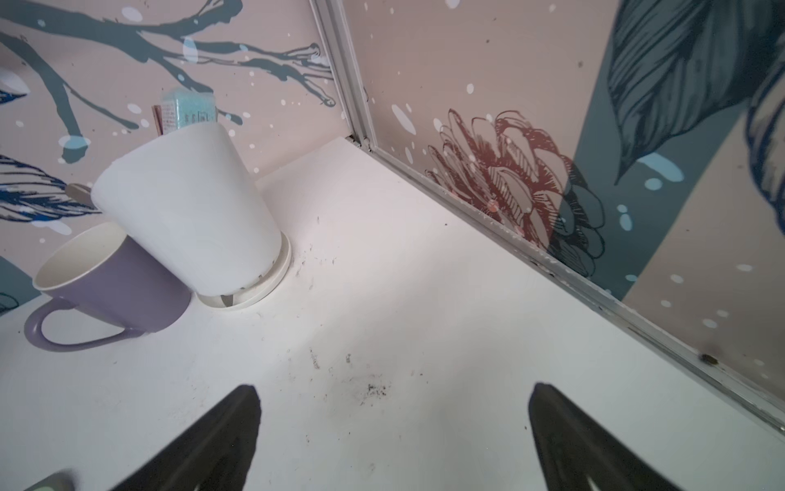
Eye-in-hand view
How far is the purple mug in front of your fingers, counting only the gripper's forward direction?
Something like 149 mm.
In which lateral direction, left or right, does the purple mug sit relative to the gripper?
Easy: left.
